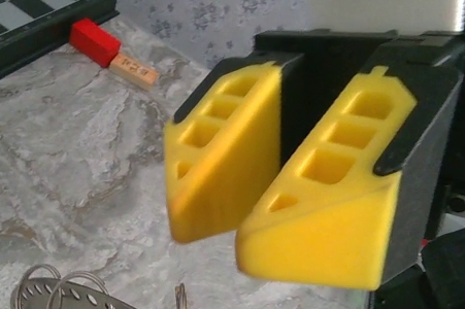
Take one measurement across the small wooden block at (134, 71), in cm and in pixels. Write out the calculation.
Real size ≈ 6.1 cm
Edge pixels: (112, 60), (153, 82)
Apparent size = sqrt((153 - 112)^2 + (82 - 60)^2) = 47 px
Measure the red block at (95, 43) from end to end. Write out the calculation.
Real size ≈ 6.6 cm
Edge pixels: (72, 26), (115, 57)
Apparent size = sqrt((115 - 72)^2 + (57 - 26)^2) = 53 px
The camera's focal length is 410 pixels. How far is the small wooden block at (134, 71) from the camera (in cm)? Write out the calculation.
Depth = focal length * real size / apparent size = 410 * 6.1 / 47 = 53.2 cm
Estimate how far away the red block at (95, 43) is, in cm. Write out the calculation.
Depth = focal length * real size / apparent size = 410 * 6.6 / 53 = 51.1 cm
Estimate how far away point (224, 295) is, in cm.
40.8
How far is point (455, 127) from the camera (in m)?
0.125
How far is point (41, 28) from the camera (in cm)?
47.7
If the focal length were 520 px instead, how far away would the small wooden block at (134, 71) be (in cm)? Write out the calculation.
Depth = focal length * real size / apparent size = 520 * 6.1 / 47 = 67.5 cm
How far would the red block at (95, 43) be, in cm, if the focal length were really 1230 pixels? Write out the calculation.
Depth = focal length * real size / apparent size = 1230 * 6.6 / 53 = 153.2 cm
